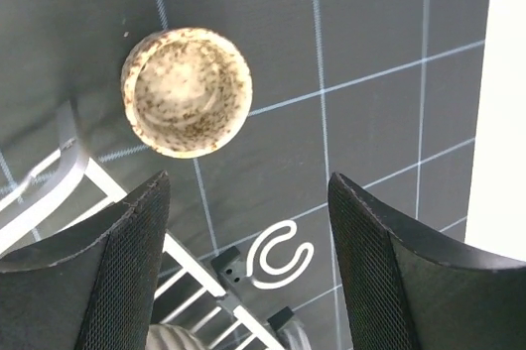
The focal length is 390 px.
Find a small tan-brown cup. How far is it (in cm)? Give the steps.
Position in the image: (187, 77)
Opposite edges: (124, 104), (251, 81)
Span in the image = √((251 - 124)² + (104 - 81)²) = 129 px
Actual span ≈ 7.3 cm
Distance = focal length × actual span / span in the image = 390 × 7.3 / 129 = 22.1 cm
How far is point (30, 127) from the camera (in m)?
0.22
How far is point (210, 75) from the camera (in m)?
0.25
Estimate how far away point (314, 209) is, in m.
0.34
